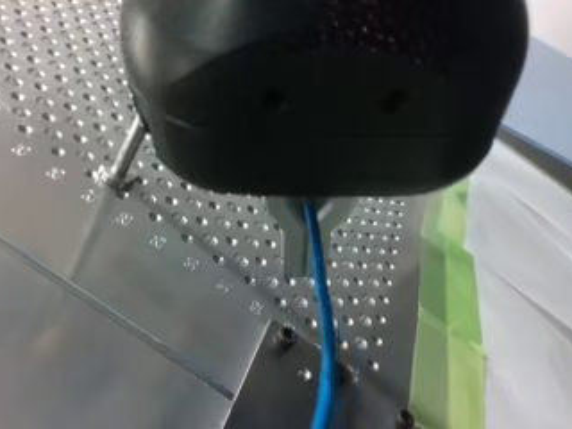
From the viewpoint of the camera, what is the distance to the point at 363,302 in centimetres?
32.7

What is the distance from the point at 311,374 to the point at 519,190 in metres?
0.537

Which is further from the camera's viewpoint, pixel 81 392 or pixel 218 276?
pixel 218 276

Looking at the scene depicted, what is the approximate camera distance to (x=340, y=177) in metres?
0.100

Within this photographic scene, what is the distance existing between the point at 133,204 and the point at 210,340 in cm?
8.6

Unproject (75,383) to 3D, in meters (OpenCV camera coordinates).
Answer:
(-0.076, 0.061, 0.194)

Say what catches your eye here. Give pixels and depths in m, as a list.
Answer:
- bare rod [129,156]: 0.279 m

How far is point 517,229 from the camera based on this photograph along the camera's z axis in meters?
0.594

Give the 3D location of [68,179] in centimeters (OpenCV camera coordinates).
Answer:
(-10.8, -1.7, 26.8)

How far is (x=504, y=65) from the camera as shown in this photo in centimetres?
8.9

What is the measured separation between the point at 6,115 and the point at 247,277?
15.1cm

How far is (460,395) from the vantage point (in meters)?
0.313

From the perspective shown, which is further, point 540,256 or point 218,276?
point 540,256

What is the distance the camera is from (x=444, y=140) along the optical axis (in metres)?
0.094

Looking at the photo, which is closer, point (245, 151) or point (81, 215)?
point (245, 151)

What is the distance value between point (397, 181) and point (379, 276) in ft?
0.873

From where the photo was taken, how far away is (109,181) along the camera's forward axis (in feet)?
0.926

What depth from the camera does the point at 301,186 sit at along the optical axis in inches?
3.98
